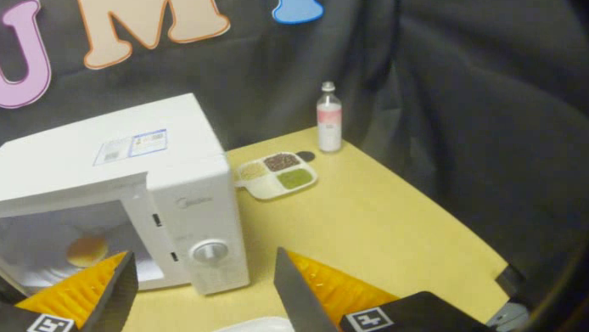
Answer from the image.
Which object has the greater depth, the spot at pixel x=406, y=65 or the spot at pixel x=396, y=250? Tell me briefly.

The spot at pixel x=406, y=65 is farther.

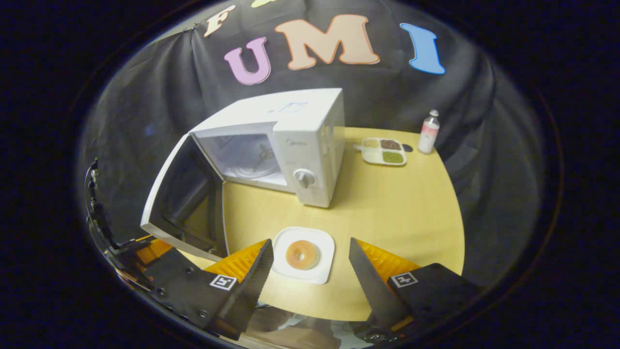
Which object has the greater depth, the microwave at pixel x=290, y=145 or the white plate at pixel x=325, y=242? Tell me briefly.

The white plate is farther.

